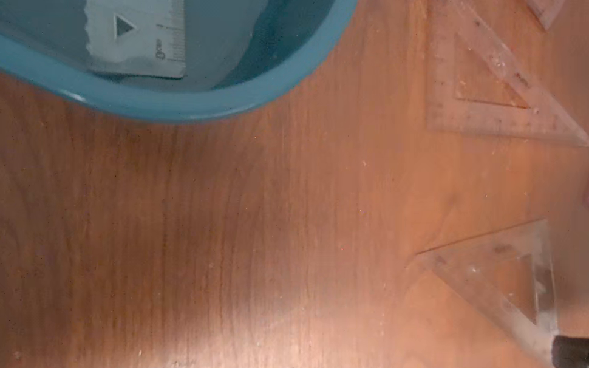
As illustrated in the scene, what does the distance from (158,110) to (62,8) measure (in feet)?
0.268

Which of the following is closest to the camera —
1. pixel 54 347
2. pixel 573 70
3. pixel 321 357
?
pixel 54 347

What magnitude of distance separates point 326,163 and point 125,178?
7.8 cm

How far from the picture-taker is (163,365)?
6.08 inches

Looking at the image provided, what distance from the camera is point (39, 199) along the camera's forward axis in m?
0.143

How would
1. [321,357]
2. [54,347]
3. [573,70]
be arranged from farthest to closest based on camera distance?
[573,70] → [321,357] → [54,347]

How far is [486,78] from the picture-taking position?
201 millimetres

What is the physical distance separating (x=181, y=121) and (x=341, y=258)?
10.7 centimetres

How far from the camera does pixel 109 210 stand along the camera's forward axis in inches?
5.89

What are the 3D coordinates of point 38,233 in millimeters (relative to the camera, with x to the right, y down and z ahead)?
(-84, 16, 143)

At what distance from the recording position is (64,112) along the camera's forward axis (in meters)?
0.146

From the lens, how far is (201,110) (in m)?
0.090

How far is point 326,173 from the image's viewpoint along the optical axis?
0.573 feet

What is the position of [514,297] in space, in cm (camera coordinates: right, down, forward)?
(11.8, 5.7, 20.6)

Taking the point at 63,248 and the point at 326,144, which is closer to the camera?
the point at 63,248

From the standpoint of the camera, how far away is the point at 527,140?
0.687 ft

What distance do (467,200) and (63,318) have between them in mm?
176

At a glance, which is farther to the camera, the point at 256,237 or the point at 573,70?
the point at 573,70

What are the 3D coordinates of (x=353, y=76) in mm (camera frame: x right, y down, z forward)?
(27, -44, 179)

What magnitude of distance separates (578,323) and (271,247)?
0.618ft

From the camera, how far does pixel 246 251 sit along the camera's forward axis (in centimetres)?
16.4

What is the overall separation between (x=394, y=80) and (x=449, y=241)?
0.078 meters

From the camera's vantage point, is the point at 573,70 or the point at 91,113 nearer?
the point at 91,113
